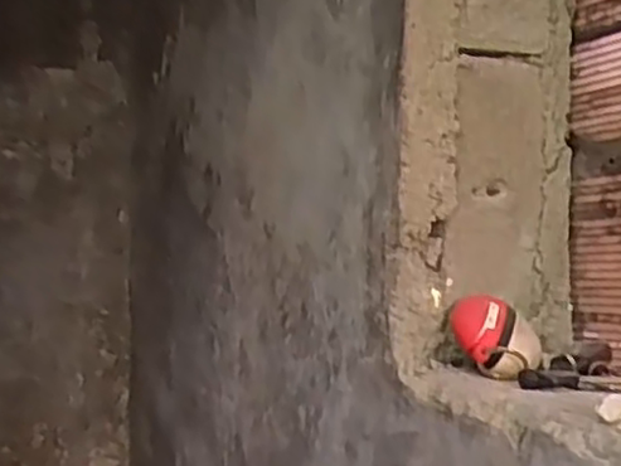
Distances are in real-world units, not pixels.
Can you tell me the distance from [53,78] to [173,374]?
0.551m

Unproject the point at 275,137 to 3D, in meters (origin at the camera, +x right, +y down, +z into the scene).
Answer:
(-0.031, -0.084, 0.768)

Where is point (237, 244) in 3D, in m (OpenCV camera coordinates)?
(-0.073, 0.012, 0.873)

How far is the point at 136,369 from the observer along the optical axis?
4.548 ft

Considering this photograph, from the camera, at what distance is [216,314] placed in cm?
93.3

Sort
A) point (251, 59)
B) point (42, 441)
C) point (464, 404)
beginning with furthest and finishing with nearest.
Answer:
point (42, 441) > point (251, 59) > point (464, 404)

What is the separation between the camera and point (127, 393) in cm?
143.4

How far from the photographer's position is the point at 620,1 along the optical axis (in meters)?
0.567

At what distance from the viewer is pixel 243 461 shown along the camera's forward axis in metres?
0.856

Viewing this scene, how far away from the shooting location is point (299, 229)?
715mm

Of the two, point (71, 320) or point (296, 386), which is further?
point (71, 320)

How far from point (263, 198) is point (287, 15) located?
0.554 feet

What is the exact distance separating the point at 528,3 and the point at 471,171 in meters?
0.123

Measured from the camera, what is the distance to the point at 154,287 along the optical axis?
1.280 metres

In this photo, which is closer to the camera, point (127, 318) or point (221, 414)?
point (221, 414)

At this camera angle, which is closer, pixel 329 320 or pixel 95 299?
pixel 329 320

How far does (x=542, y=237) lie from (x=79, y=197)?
1008 millimetres

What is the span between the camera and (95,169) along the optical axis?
143.8 centimetres

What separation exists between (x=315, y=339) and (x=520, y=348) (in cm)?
20.1

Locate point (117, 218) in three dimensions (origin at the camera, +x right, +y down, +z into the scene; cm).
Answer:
(-32.0, -2.4, 144.8)

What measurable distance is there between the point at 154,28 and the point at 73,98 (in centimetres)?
21.6

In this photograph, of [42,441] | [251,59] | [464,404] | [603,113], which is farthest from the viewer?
[42,441]

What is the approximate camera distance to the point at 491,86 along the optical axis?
0.576 meters
